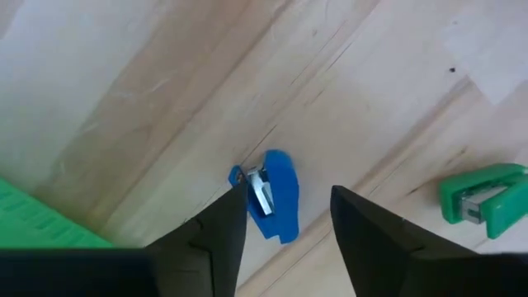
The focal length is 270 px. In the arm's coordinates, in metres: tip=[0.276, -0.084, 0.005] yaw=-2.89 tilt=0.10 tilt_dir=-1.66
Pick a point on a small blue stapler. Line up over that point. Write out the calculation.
Small blue stapler: pixel (272, 196)
Where the gripper would land: (289, 192)
Offset right in the image: about -0.007 m
Offset up in the image: about -0.001 m
Image right, in the arm's axes = (cos(yaw), sin(yaw)) = (cos(-2.89), sin(-2.89)) = (-0.969, -0.249)
Image up, in the arm's axes = (-sin(yaw), cos(yaw)) = (0.249, -0.969)
Move = offset right * image right + offset up * image up = -0.007 * (-0.969, -0.249) + (-0.001) * (0.249, -0.969) = (0.007, 0.003) m
Target = tip + move = (0.276, -0.084) + (0.007, 0.003) = (0.283, -0.081) m
Length of the move = sqrt(0.007^2 + 0.003^2) = 0.008 m
Lined up already (within 0.02 m)? 0.008 < 0.02, so yes
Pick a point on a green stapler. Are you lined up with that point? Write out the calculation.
Green stapler: pixel (483, 202)
Where the gripper would land: (289, 192)
Offset right in the image: about 0.077 m
Offset up in the image: about 0.000 m
Image right, in the arm's axes = (cos(yaw), sin(yaw)) = (cos(-2.89), sin(-2.89)) = (-0.969, -0.249)
Image up, in the arm's axes = (-sin(yaw), cos(yaw)) = (0.249, -0.969)
Move = offset right * image right + offset up * image up = 0.077 * (-0.969, -0.249) + 0.000 * (0.249, -0.969) = (-0.075, -0.019) m
Target = tip + move = (0.276, -0.084) + (-0.075, -0.019) = (0.201, -0.103) m
Length of the move = sqrt((-0.075)^2 + (-0.019)^2) = 0.077 m
Lined up (within 0.02 m)? 0.077 >= 0.02, so no
